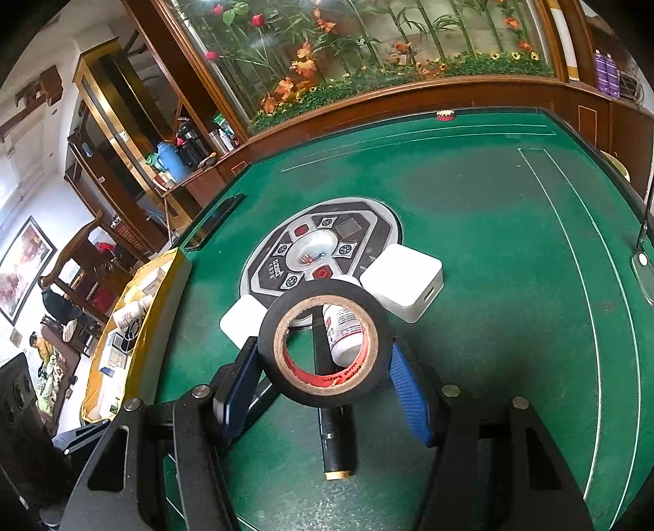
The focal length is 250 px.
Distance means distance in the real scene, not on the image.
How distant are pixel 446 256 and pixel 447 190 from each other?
103 millimetres

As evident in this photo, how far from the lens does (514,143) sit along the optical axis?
0.843ft

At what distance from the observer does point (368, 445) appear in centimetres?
12.6

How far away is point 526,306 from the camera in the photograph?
0.13m

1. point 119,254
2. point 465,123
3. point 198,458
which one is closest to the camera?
point 198,458

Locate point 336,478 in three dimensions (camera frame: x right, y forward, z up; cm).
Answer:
(0.6, 10.8, -11.5)

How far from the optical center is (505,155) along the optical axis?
247mm

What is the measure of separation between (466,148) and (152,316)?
0.49 meters

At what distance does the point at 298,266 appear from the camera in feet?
0.87

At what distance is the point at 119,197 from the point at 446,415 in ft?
13.36

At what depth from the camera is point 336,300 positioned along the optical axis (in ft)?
0.36

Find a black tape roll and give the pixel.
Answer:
(324, 345)

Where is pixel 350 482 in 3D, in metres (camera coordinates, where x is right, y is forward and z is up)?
(0.015, 0.112, -0.124)

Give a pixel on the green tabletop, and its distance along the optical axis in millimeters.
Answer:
(490,228), 190 millimeters

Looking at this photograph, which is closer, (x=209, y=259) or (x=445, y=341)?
(x=445, y=341)

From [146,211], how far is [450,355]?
13.311 ft

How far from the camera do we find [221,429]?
0.06 meters

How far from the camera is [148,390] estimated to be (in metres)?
0.21

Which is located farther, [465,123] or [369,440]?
[465,123]
